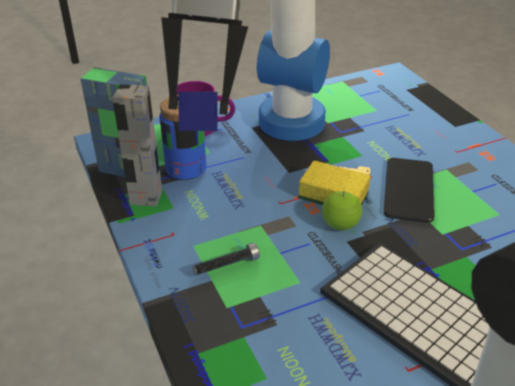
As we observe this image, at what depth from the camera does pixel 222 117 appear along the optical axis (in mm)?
1170

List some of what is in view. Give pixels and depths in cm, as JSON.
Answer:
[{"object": "keyboard", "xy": [413, 313], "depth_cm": 80.0}, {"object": "box", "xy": [138, 144], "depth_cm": 92.8}]

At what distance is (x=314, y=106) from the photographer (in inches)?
46.31

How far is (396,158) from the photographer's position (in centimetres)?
108.6

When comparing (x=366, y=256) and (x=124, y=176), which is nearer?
(x=366, y=256)

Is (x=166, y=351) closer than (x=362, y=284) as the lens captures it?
Yes

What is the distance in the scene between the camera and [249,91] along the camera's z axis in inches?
119.03

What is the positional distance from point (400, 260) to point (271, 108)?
0.42 metres

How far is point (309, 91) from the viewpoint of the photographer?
1096 millimetres

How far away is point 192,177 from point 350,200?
278 mm

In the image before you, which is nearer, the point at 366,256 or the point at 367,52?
the point at 366,256

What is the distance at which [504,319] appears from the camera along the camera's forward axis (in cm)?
37.1

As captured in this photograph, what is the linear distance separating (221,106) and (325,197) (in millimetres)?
273

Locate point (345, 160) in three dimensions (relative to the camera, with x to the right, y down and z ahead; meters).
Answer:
(0.155, -0.057, 1.098)

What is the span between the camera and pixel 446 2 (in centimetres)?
391.2

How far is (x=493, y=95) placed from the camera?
9.775ft

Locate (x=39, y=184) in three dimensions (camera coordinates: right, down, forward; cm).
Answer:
(-85.4, -3.3, 244.3)

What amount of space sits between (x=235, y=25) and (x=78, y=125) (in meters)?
2.16
